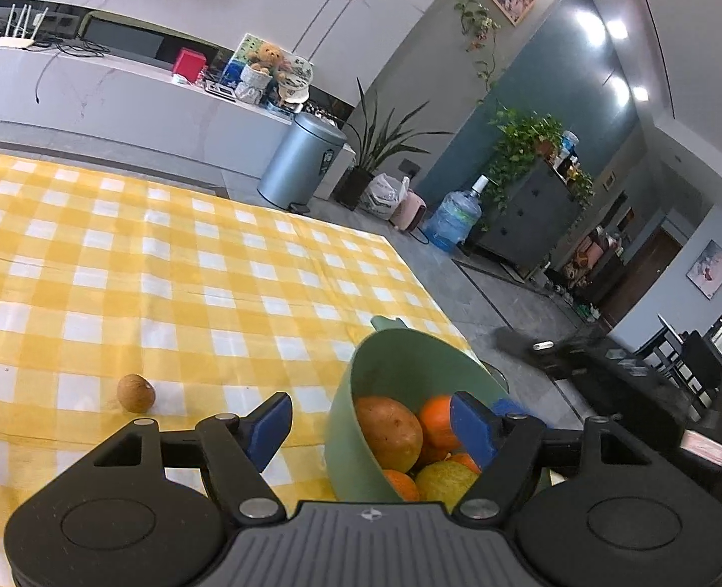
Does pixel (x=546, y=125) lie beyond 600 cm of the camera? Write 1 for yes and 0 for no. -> 0
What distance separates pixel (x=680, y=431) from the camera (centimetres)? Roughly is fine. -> 13 cm.
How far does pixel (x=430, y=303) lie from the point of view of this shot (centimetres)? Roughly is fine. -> I'd say 61 cm.
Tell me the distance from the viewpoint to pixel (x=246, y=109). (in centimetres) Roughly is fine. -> Close to 145 cm.
